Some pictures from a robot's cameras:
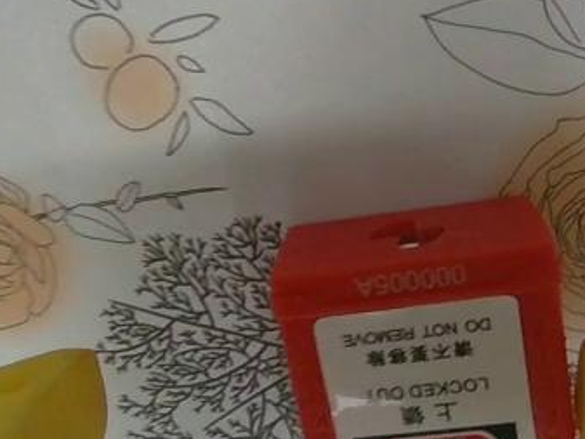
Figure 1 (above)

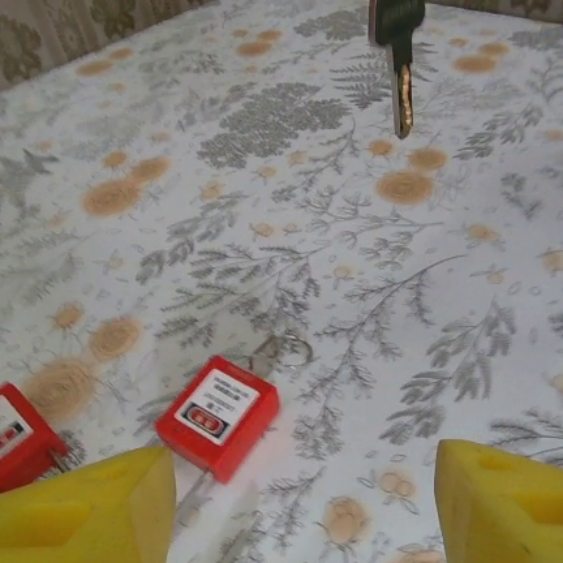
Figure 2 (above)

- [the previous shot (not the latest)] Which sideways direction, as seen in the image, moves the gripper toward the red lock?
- Right.
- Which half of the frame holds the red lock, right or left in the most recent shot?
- Left.
